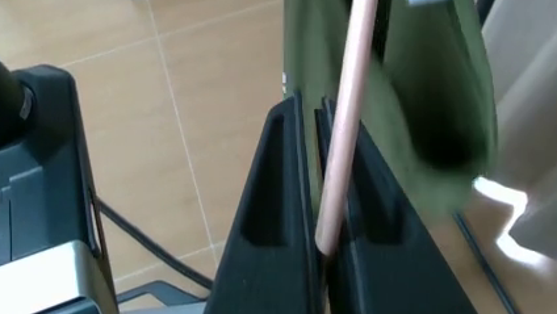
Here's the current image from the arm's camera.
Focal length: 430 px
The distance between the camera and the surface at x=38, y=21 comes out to 1.6 metres.
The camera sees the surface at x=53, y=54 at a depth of 1.5 metres.
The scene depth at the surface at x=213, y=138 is 1.3 metres.
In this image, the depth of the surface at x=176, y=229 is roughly 1.1 metres.
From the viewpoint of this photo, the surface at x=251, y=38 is 1.5 metres away.
